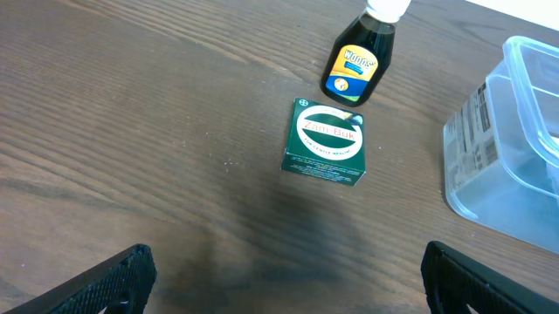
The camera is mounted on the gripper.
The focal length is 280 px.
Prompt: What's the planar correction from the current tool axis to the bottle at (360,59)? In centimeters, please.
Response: Right by 6.9 centimeters, up by 4.0 centimeters

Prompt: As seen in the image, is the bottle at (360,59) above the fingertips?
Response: Yes

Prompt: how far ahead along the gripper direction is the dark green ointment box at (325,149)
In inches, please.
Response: Approx. 5.2 inches

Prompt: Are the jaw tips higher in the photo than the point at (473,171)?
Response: No

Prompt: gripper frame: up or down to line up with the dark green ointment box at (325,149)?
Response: Down

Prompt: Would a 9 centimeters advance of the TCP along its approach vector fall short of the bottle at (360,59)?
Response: Yes

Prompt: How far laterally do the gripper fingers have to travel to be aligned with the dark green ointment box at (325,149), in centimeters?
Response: Right by 3.5 centimeters

